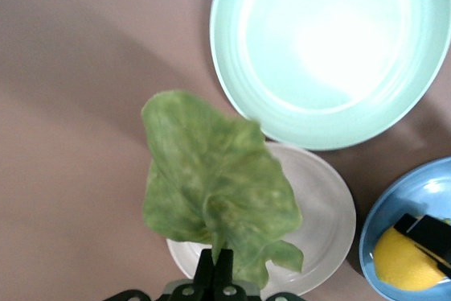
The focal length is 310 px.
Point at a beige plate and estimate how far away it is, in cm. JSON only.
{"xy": [326, 212], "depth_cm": 33.6}
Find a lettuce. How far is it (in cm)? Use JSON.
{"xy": [214, 188], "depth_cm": 15.5}
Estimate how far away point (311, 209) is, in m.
0.34
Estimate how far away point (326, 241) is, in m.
0.34
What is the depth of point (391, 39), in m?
0.27
